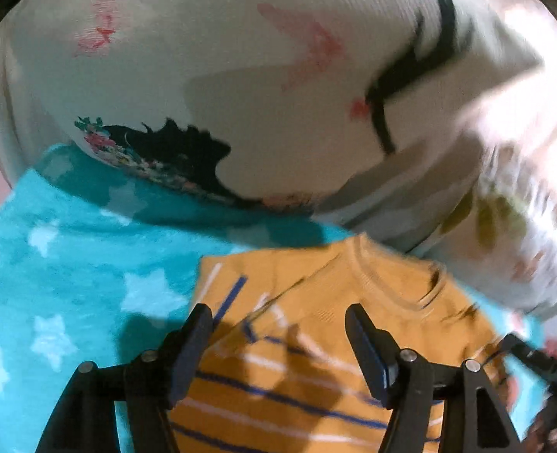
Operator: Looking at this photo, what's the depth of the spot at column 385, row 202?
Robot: Around 28 cm
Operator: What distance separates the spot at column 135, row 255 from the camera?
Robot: Around 18 cm
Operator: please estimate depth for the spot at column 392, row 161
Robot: Around 23 cm
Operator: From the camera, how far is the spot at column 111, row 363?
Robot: Around 13 cm
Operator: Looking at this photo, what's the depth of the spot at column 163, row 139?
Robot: Around 13 cm
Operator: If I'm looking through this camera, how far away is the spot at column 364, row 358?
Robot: Around 8 cm
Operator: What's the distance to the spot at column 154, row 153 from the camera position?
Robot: Around 15 cm
